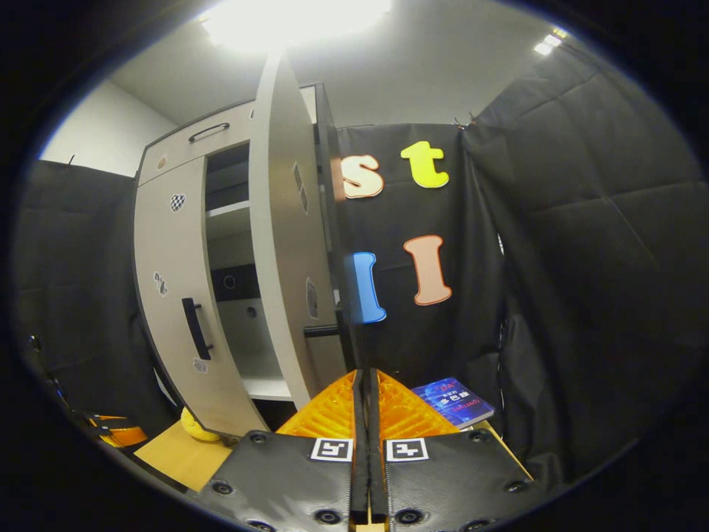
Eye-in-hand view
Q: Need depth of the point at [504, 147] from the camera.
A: 25.9 in.
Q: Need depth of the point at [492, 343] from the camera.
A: 33.3 in.
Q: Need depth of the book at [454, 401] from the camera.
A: 22.0 in.
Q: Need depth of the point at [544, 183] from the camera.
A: 20.1 in.
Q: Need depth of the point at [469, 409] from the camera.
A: 19.5 in.
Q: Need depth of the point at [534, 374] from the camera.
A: 24.9 in.
